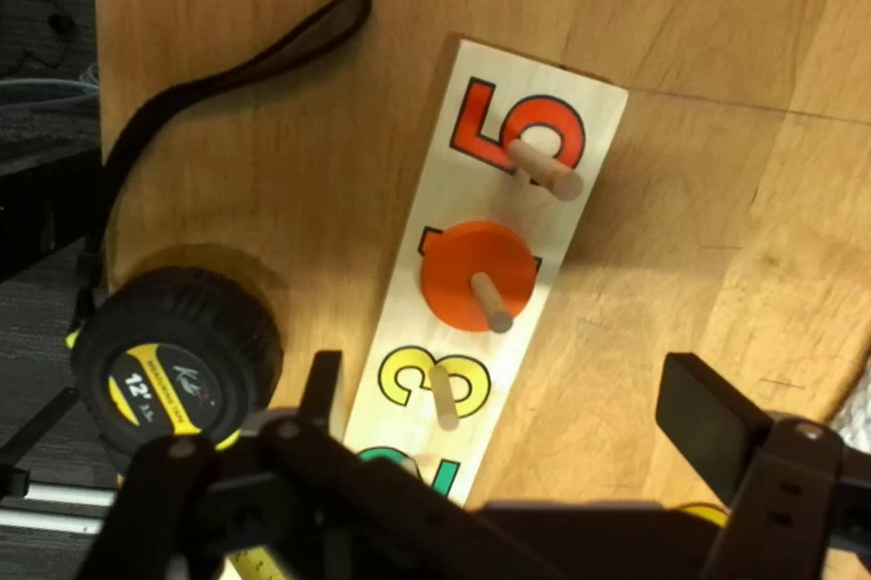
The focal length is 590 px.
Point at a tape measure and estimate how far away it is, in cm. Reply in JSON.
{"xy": [181, 358], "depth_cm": 18.4}
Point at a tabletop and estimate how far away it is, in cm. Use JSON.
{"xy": [681, 266], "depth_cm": 21.3}
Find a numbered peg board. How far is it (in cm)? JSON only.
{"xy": [495, 205], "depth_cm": 20.0}
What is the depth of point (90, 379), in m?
0.19
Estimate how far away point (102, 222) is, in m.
0.20
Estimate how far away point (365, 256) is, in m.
0.21
